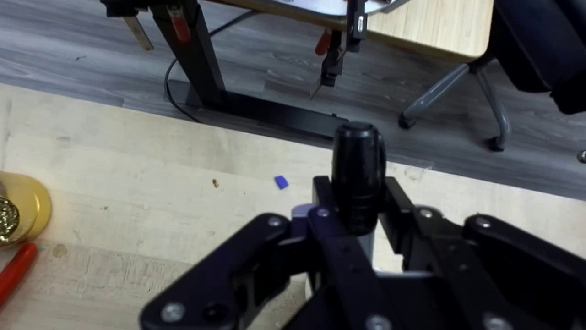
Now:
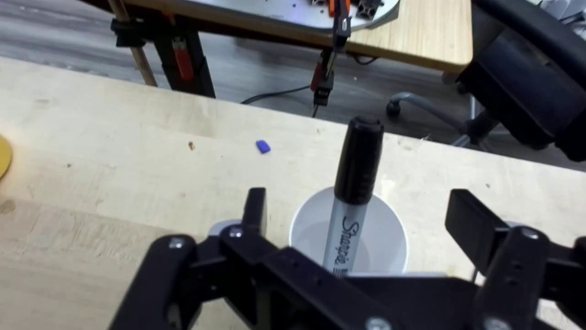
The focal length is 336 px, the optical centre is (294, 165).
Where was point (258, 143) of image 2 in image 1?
[276, 178]
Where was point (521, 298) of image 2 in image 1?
on the gripper
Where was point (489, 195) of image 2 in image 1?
hidden
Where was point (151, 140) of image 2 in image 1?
[177, 179]
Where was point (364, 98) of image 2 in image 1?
hidden
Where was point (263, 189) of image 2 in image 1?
moved
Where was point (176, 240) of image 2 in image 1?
on the gripper
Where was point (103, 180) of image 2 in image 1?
[139, 221]
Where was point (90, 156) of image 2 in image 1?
[123, 197]
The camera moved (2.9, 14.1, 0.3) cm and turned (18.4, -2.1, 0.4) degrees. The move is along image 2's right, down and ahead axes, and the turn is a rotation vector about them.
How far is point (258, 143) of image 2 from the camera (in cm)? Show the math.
Match in image 1: (276, 178)
Lens distortion: small
With the camera's turn undone = (276, 178) rotated by (-18.4, 2.1, -0.4) degrees = (288, 291)
Shift in y = 291 - 143 = 148 px
Pixels from centre = 291 - 165 = 126 px
Depth = (focal length · move down - pixels from centre · move ahead) / shift = (336 · 14.1 - 126 · 0.3) / 148 = (4737.6 - 37.8) / 148 = 4699.8 / 148 = 31.8 cm
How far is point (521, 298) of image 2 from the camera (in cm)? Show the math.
Match in image 1: it moves with the camera, so can't triangulate
Depth ≈ 7.8 cm
